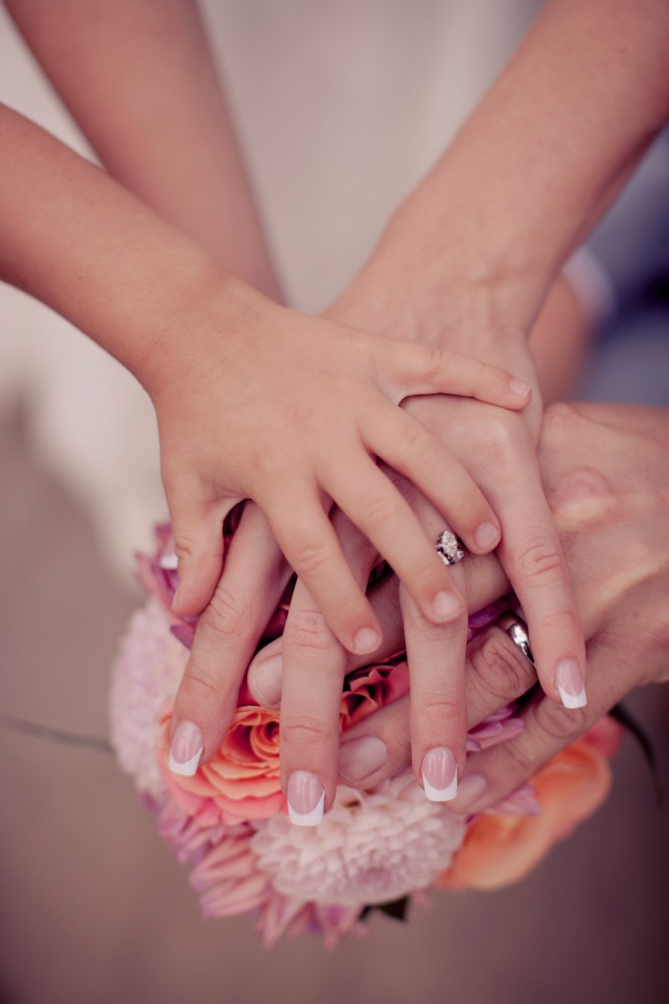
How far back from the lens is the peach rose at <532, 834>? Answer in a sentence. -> The peach rose at <532, 834> sits about 0.416 m away.
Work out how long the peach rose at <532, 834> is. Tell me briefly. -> Probably 0.090 m.
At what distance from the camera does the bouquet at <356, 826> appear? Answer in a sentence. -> It's 0.364 m away.
